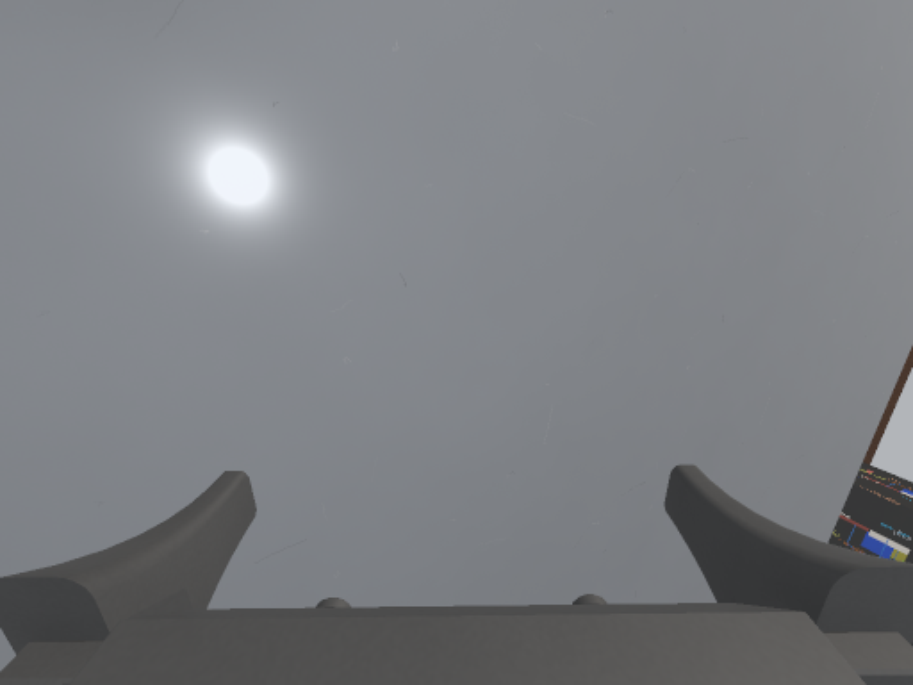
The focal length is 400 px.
Query: Along the gripper's axis, how far is the point at <514, 16> ahead of the jaws?
A) 1.7 inches B) 2.5 inches C) 3.7 inches D) 5.6 inches
Result: C
Query: To get the tool pointing straight at the point at <129, 95>, which way do I go and by how much?
A) right: 3.6 inches, then up: 3.9 inches B) right: 3.6 inches, then down: 3.9 inches C) left: 3.6 inches, then up: 3.9 inches D) left: 3.6 inches, then down: 3.9 inches
Result: C
Query: Along the hand's own axes, what displacement gets it to the point at <505, 161>?
A) right: 0.8 inches, then down: 3.4 inches, then forward: 3.6 inches B) right: 0.8 inches, then up: 3.4 inches, then forward: 3.6 inches
Result: B
Query: Sideways and up-down adjustment to point the claw at the point at <514, 16>?
A) left: 0.8 inches, then down: 5.3 inches B) right: 0.8 inches, then up: 5.3 inches C) right: 0.8 inches, then down: 5.3 inches D) left: 0.8 inches, then up: 5.3 inches
Result: B
